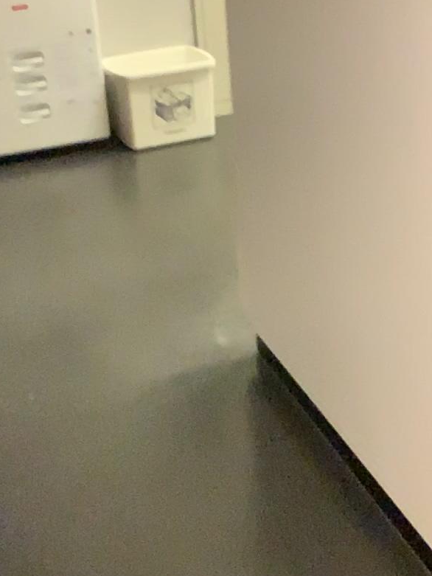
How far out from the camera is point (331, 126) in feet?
7.18

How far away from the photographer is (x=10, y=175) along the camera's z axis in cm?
445

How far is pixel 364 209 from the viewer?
2.12 m

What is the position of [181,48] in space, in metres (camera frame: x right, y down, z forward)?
(-0.14, -0.97, 4.76)

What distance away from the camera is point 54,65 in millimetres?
4470

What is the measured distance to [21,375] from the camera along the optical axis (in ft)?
9.93

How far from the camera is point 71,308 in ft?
11.0

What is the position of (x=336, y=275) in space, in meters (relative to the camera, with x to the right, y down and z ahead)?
(0.24, -0.03, 2.31)

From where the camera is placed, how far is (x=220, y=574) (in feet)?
7.40

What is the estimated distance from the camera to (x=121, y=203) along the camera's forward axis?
412 centimetres

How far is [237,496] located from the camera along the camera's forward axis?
8.14 ft
